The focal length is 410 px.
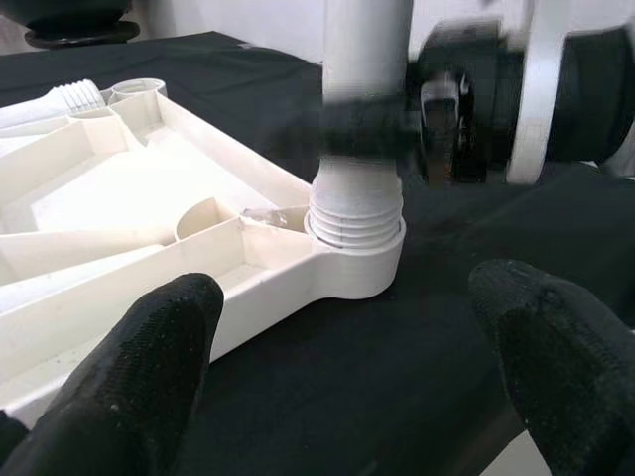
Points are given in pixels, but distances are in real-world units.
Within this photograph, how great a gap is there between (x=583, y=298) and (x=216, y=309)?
0.074 m

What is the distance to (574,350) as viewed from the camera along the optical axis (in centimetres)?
6.3

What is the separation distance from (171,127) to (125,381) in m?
0.301

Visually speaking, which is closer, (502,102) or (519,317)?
(519,317)

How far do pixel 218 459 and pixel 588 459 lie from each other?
8.5 cm

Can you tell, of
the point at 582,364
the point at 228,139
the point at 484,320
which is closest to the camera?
the point at 582,364

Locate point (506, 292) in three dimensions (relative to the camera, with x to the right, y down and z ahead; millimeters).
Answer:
(37, 11, 80)

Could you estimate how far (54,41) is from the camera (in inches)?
33.27

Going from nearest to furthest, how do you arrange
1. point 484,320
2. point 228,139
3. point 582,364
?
point 582,364
point 484,320
point 228,139

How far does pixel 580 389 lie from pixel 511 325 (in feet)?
0.050

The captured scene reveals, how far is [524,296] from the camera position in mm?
74

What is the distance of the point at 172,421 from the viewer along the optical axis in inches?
2.63

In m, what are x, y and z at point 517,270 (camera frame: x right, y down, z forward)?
(0.042, 0.007, 0.086)

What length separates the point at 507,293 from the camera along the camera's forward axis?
0.080 m

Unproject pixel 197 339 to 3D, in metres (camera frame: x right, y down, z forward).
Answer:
(-0.024, 0.020, 0.079)

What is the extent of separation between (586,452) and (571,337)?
0.73 inches

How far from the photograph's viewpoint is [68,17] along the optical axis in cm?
83.2

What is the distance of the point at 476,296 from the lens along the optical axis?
92 mm

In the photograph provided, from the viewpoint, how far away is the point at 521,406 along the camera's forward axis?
0.077m

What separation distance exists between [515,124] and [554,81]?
14 millimetres

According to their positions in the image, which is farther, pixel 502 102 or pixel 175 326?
pixel 502 102

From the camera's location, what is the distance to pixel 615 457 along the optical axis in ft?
0.198

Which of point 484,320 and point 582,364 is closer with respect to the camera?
point 582,364
